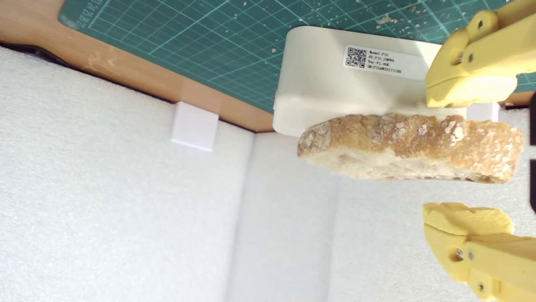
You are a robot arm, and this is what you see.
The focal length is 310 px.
1. Ignore everything else; how wide is the white block near 196,121?
Approximately 3.1 inches.
2. Can you estimate how far the white block near 196,121 is from the small printed label near 386,62?
Approximately 14.9 inches.
3. how far away is the white block near 196,121 from the camera in this shot
Approximately 21.8 inches.
4. camera to the small printed label near 386,62 distance pls
Approximately 9.5 inches.
